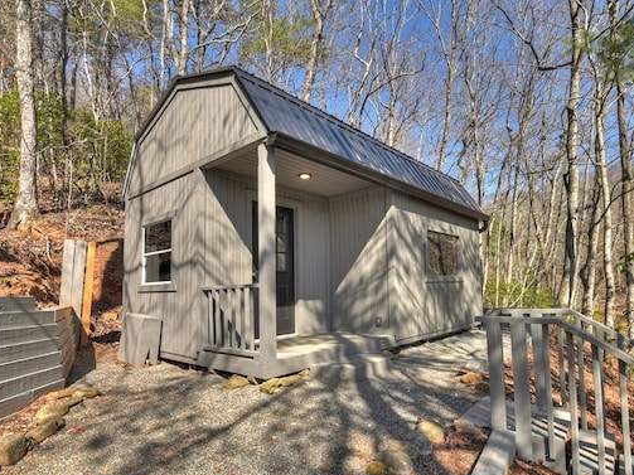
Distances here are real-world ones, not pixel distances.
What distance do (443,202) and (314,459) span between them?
5.44 metres

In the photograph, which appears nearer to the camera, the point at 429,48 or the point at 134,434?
the point at 134,434

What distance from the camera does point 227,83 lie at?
480cm

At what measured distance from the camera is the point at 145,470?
8.62 ft

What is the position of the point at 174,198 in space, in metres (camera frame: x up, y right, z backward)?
(0.57, -2.06, -5.57)

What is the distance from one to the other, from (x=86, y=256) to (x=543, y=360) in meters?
5.76

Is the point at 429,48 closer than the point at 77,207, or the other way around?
the point at 77,207

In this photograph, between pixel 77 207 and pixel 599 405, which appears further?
pixel 77 207

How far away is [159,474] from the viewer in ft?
8.48

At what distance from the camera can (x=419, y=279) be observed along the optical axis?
21.3ft

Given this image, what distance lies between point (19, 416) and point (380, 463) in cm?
309

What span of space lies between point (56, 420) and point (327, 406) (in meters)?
2.32

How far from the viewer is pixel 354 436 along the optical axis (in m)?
3.06

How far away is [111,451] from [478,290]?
25.5 feet

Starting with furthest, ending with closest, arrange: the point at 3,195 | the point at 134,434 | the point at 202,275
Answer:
the point at 3,195, the point at 202,275, the point at 134,434

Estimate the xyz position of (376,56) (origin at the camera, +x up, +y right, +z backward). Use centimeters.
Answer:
(747, 243, -1592)

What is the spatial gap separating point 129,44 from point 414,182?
45.1 feet

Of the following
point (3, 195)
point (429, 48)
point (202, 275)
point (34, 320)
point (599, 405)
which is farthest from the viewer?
point (429, 48)

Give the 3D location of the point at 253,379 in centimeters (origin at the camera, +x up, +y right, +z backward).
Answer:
(-153, -68, -423)

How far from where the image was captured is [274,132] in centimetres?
408

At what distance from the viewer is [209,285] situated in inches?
192

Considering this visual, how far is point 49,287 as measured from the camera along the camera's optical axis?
6.63 meters

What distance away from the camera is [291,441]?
3001mm
